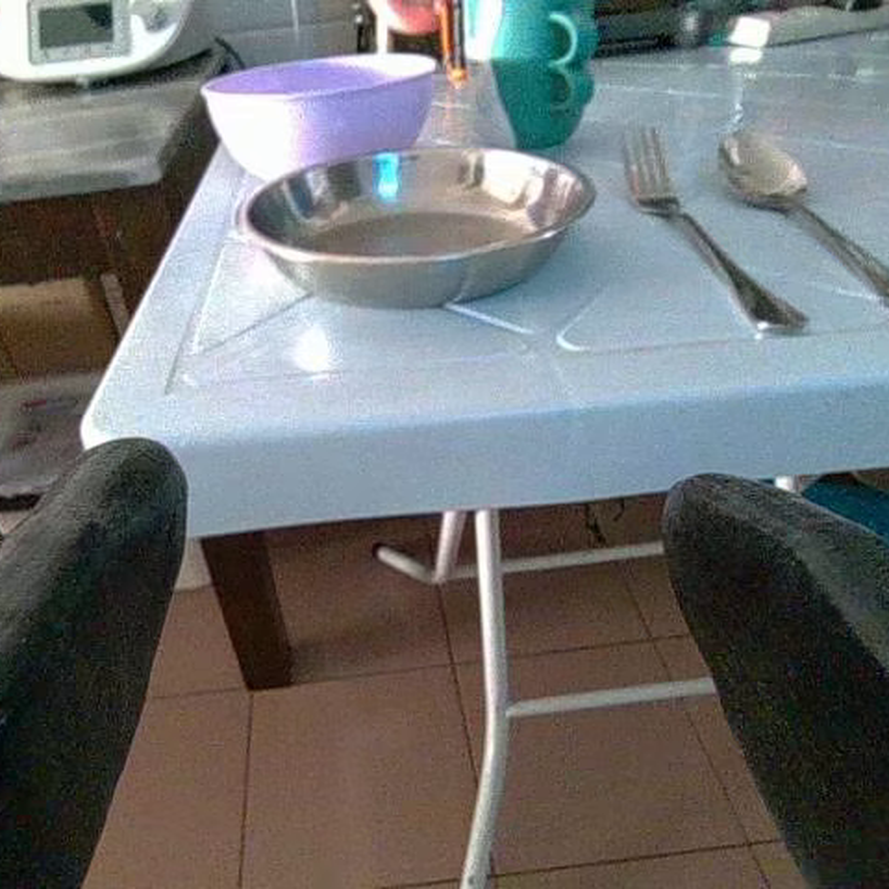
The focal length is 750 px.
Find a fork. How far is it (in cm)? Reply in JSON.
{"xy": [651, 184], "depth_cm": 39.5}
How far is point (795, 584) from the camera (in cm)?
7.3
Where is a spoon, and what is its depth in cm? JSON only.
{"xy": [769, 180], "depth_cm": 37.8}
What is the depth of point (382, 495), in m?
0.26
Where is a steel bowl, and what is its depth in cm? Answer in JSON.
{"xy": [423, 226], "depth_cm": 37.6}
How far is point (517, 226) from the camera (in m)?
0.36
